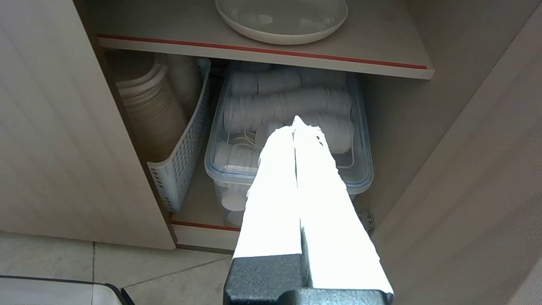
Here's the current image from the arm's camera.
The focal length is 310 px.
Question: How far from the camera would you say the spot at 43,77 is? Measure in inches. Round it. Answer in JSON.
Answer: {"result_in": 13}

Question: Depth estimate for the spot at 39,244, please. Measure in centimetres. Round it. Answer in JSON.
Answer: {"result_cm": 72}

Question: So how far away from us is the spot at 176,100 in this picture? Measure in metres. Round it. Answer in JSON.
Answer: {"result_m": 0.63}

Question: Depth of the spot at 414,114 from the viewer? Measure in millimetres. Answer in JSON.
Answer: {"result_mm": 467}

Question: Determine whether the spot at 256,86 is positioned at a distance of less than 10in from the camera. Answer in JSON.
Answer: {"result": false}

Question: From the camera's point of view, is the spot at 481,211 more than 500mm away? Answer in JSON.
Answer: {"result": false}

